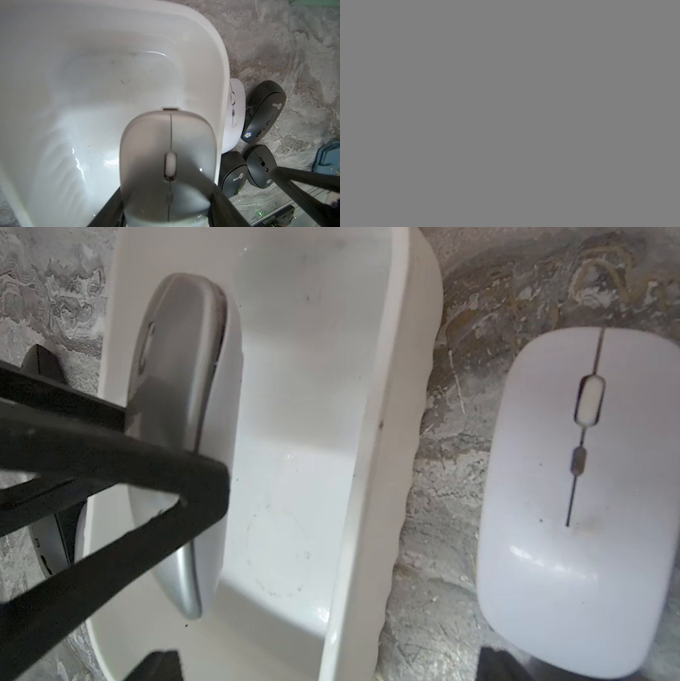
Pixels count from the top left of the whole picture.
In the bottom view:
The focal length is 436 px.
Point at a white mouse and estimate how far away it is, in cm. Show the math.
Location: (585, 499)
Edge pixels: (555, 666), (614, 328)
Size in pixels = sqrt((614 - 555)^2 + (666 - 328)^2) = 343 px
True size: about 11.1 cm
Distance from the camera = focal length * true size / size in pixels = 436 * 11.1 / 343 = 14.1 cm
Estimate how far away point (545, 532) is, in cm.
14.5
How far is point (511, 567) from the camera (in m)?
0.154
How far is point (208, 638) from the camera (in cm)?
25.7
